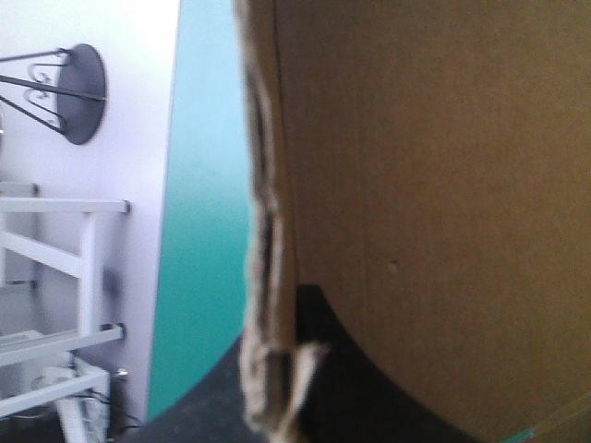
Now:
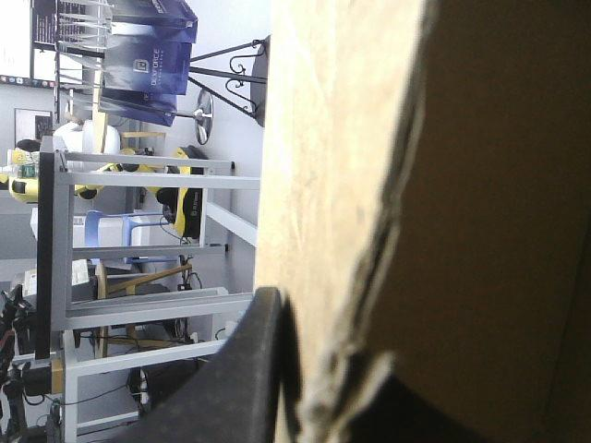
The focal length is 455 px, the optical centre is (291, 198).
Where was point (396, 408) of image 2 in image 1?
on the gripper
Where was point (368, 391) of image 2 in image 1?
on the gripper
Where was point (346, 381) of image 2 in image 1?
on the gripper
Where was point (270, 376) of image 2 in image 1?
on the gripper
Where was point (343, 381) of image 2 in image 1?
on the gripper
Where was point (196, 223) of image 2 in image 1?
out of view
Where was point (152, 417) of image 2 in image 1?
on the gripper
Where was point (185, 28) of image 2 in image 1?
out of view
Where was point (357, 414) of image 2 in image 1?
on the gripper
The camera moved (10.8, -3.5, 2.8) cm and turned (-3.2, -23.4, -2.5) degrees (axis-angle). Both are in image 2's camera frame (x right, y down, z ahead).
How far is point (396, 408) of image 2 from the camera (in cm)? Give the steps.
In image 1: it moves with the camera, so can't triangulate
Depth by eye ≈ 6.6 cm
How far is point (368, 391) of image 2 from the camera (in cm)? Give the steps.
In image 1: it moves with the camera, so can't triangulate
Depth by eye ≈ 7.0 cm
